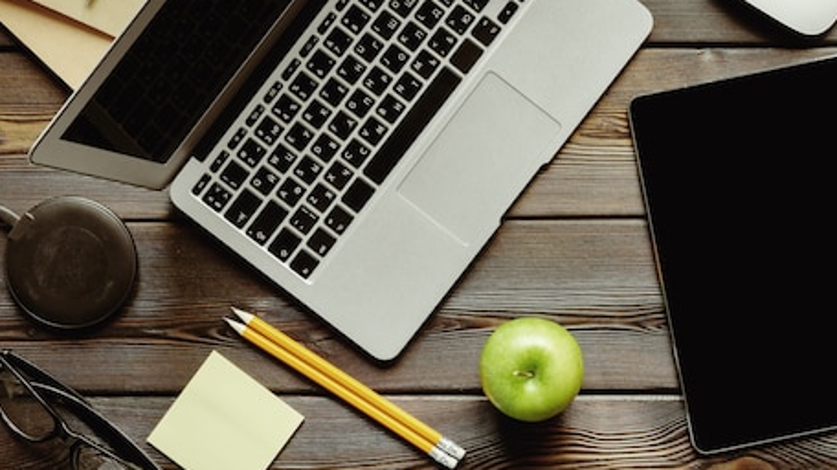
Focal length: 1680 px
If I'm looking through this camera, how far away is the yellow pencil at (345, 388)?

116 cm.

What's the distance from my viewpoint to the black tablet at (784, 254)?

116 cm.

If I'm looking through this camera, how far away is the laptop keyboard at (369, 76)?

116 cm.

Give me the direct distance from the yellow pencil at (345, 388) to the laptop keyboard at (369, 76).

22 cm.

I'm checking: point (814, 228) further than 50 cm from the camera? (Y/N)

Y.

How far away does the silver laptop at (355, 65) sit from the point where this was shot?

116 cm.

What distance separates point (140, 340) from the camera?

118 cm.

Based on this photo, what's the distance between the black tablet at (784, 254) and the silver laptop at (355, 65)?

32 cm.

